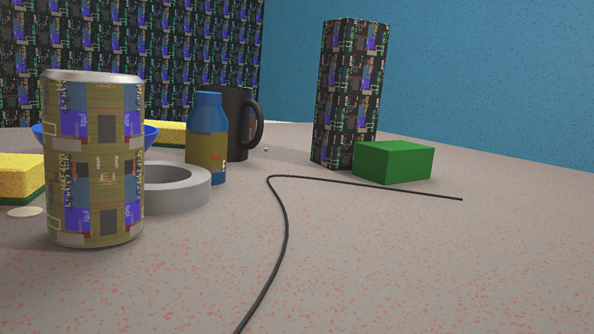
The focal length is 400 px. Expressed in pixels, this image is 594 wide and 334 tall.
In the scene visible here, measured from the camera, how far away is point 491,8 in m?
2.444

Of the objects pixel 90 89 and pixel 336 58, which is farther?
pixel 336 58

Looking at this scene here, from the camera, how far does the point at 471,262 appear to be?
0.322 metres

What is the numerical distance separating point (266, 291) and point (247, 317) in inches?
1.25

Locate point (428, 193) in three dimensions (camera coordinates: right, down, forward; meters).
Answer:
(0.164, 0.033, 0.504)

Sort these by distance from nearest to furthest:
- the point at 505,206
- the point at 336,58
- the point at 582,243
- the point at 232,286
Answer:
the point at 232,286
the point at 582,243
the point at 505,206
the point at 336,58

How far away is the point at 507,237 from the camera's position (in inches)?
15.15

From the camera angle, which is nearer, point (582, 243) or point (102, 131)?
point (102, 131)

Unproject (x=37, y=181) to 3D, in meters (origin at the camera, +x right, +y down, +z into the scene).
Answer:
(-0.242, 0.014, 0.376)

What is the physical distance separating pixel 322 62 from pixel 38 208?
41.5cm

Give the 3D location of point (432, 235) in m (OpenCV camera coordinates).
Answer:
(0.124, 0.063, 0.371)

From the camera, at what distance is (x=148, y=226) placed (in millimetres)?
335

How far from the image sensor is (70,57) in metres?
2.536

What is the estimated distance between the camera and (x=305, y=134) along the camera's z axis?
3.063 feet

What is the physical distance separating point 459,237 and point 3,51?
2.716 metres

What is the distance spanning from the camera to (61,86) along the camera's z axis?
25.4 centimetres

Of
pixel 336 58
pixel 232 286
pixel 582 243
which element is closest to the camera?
pixel 232 286

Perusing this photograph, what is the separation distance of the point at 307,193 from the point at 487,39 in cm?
245.6

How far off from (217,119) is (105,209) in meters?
0.197

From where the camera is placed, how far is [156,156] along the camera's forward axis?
1.906 ft

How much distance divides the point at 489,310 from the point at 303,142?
1.947 ft

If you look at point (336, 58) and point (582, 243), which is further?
point (336, 58)

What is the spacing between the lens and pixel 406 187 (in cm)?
53.8
